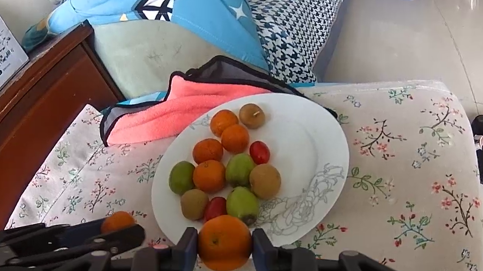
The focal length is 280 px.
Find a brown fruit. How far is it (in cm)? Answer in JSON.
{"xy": [251, 114], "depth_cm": 29.8}
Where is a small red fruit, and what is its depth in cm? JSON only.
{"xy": [217, 206], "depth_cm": 24.4}
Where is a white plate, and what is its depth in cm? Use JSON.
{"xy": [306, 140], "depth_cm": 27.2}
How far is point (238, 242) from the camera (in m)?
0.12
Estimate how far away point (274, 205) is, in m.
0.24
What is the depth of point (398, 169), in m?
0.23
